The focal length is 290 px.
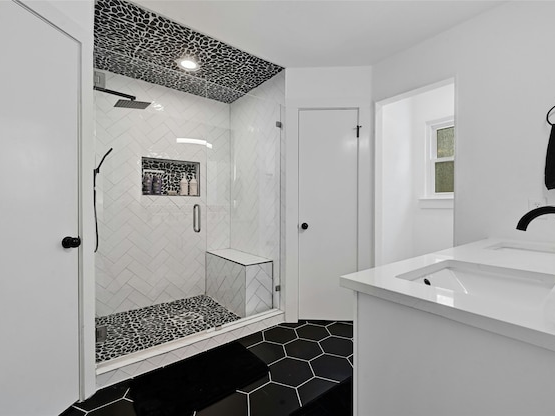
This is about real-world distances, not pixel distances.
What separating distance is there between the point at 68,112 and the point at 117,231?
153 centimetres

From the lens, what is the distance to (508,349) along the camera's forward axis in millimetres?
620

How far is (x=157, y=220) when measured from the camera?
3055 millimetres

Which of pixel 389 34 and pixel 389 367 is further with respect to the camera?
pixel 389 34

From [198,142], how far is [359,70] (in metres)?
1.79

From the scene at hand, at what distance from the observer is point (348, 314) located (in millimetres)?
2749

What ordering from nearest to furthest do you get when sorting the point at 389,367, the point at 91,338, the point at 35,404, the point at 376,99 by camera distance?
the point at 389,367 → the point at 35,404 → the point at 91,338 → the point at 376,99

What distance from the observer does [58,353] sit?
151 cm

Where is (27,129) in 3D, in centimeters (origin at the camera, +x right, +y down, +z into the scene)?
(-116, -36, 136)

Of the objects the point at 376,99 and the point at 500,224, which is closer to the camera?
the point at 500,224

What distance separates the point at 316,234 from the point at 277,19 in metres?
1.81

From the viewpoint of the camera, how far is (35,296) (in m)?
1.40

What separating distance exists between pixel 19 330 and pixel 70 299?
25 centimetres

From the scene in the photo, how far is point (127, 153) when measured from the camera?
9.36 feet

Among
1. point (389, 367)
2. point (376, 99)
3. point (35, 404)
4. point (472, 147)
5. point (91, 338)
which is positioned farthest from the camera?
point (376, 99)

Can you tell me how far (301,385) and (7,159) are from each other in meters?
1.91

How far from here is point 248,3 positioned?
1908mm

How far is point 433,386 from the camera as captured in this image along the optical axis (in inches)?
29.5

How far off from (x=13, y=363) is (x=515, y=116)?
3.05 m

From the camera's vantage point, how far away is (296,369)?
193cm

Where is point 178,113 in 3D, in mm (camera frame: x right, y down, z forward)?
(-1054, -1008, 3104)

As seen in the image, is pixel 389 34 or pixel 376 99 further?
pixel 376 99

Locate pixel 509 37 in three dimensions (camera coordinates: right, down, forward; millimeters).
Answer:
(1509, -1108, 1863)
